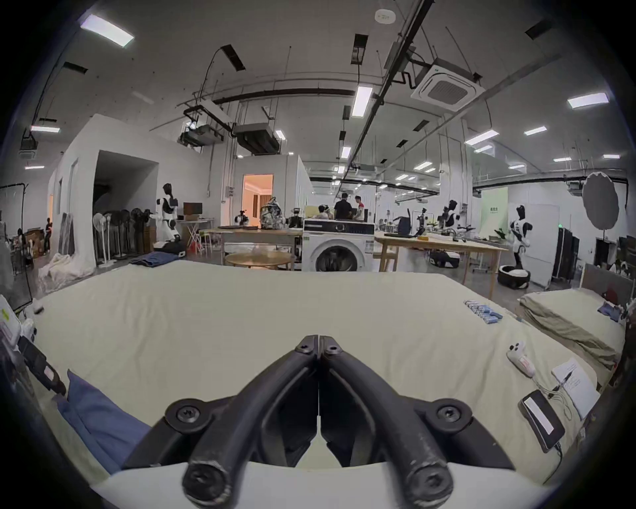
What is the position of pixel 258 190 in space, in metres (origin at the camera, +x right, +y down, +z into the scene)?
(-2.192, -2.364, 6.506)

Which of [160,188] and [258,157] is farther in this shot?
[258,157]

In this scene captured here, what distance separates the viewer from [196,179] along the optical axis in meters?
4.95

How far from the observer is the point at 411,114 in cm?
519.6

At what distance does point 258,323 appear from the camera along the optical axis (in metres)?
0.49

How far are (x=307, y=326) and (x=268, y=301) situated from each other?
207 millimetres

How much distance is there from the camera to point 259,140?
187.09 inches

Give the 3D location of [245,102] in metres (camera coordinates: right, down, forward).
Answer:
(-2.530, -5.305, 4.854)

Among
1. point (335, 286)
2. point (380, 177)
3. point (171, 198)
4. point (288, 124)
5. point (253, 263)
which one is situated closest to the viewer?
point (335, 286)

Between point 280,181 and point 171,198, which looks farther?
point 280,181

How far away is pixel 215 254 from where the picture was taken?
12.688 feet

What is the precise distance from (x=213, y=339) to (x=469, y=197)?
7.55 meters

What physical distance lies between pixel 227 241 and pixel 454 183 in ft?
22.83

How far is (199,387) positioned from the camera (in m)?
0.24

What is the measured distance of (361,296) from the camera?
0.71m

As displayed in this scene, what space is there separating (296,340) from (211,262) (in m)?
3.41

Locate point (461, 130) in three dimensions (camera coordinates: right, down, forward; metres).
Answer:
(5.307, -4.560, 4.568)

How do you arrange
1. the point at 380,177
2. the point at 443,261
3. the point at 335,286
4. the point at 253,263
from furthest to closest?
the point at 380,177, the point at 443,261, the point at 253,263, the point at 335,286

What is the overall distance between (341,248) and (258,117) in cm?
761.4

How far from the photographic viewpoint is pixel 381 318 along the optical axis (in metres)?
0.55

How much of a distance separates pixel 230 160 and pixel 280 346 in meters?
6.89

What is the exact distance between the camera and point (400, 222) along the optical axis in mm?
1988

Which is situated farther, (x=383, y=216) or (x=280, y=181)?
(x=383, y=216)
